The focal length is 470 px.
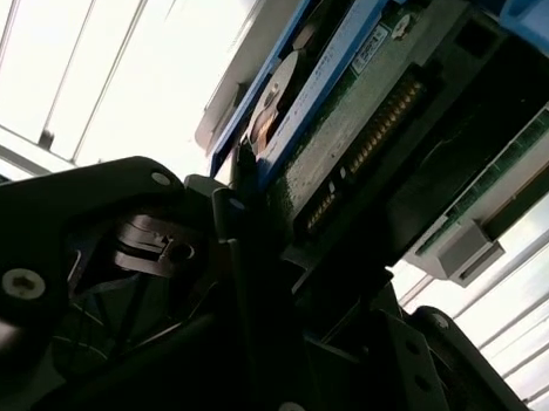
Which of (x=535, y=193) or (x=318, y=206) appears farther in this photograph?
(x=535, y=193)

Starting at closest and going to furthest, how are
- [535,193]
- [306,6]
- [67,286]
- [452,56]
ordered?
[67,286] → [452,56] → [306,6] → [535,193]

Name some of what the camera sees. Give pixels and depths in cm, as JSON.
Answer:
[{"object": "disk", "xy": [354, 129], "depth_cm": 10.7}]

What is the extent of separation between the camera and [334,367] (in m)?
0.09

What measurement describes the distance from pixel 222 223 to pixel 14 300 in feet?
0.17

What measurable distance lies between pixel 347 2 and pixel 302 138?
5.1cm

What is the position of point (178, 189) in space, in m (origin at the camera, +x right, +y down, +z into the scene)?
(-0.023, -0.004, 0.111)

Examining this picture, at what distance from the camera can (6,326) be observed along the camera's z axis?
6.1 centimetres

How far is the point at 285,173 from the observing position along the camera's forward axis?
0.436 feet

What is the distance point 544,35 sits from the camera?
0.276ft

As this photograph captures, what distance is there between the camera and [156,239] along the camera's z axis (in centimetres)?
10.5

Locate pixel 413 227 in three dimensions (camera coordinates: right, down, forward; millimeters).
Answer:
(31, 5, 107)

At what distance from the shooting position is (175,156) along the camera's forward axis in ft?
0.99

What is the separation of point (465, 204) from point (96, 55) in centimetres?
23.8

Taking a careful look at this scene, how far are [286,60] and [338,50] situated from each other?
0.171ft

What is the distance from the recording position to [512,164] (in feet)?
0.92

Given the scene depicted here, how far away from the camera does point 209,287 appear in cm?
9.8

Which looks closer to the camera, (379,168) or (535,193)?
(379,168)
